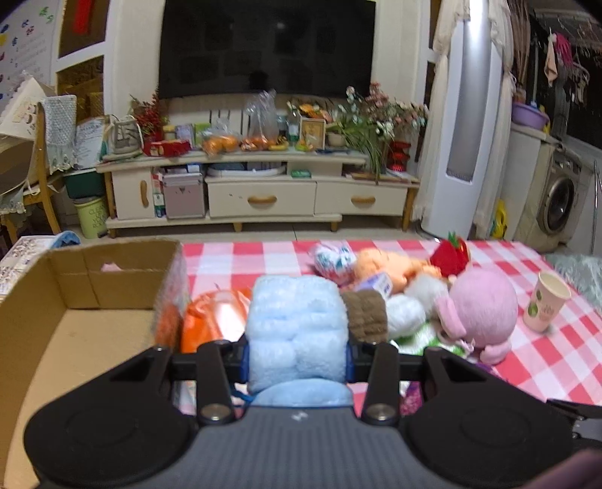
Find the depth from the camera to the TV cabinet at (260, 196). around 1311 millimeters
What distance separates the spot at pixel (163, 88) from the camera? around 1141 millimeters
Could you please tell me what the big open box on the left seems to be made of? It seems to be made of brown cardboard.
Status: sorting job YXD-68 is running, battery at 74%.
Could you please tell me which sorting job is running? The sorting job that is running is YXD-68.
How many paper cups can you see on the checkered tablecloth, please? One paper cup.
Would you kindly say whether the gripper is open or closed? The gripper is partly open, with its jaws around a fluffy light blue item.
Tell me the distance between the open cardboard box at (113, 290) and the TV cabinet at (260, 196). around 1076 millimeters
